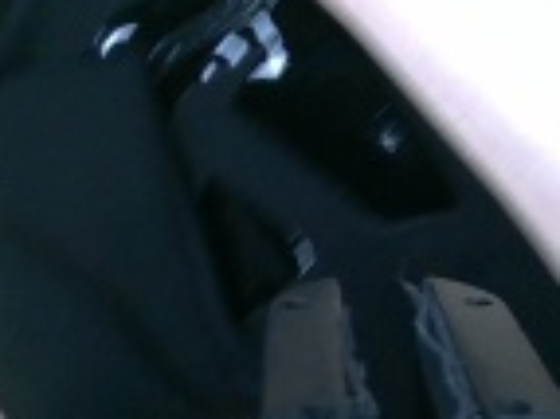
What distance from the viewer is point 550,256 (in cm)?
15.6

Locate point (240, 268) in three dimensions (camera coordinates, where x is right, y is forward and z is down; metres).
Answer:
(-0.007, 0.158, 0.011)

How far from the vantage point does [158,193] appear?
6.39 inches

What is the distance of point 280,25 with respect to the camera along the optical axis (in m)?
0.18

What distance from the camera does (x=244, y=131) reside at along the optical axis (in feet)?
0.55

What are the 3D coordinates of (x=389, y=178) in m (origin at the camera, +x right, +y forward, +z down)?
(0.021, 0.163, -0.006)

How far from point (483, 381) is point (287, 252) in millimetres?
83

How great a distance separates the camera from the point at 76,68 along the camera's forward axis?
17.3 centimetres

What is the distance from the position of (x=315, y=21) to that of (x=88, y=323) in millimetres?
75

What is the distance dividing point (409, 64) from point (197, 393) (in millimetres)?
78

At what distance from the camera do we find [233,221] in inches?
6.35

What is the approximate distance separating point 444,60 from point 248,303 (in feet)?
0.21

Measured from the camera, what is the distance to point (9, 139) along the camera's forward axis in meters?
0.17

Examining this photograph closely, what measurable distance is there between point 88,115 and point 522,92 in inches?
3.34

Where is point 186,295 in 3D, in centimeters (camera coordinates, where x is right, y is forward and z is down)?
(-1.7, 15.5, 1.6)

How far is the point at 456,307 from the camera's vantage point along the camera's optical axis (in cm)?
9.4

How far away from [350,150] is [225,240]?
1.17 inches

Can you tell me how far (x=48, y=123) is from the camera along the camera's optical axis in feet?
0.56
